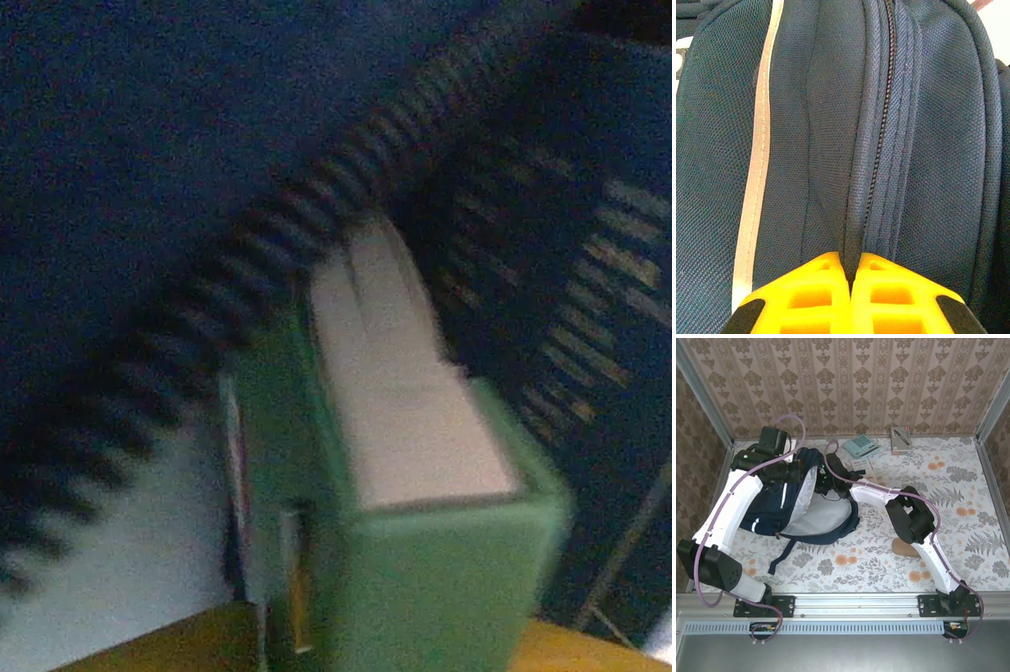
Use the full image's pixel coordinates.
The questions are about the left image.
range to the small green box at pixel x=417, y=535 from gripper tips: 0.053 metres
